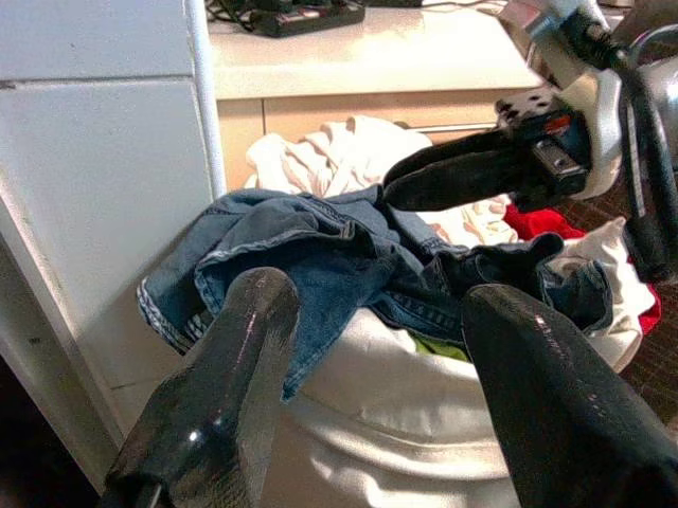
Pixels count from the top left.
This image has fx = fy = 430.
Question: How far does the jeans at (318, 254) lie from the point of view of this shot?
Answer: Maybe 29.2 cm.

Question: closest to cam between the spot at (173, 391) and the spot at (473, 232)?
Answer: Pretty sure it's the spot at (173, 391).

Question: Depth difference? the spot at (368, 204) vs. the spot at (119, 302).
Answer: Depth difference is 5.9 cm.

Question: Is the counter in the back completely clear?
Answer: No

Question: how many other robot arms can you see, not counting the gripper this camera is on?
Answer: One

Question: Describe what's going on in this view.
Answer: A light-colored basket or bag is piled with clothes, with blue denim on top and white, red and green fabric around it. Two dark gripper fingers reach in from the bottom, and another robot arm with a black gripper comes in from the right over the denim. Behind it are a light counter with dark electronics on it and a white panel on the left.

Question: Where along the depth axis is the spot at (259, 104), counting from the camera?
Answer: Close to 52.8 cm.

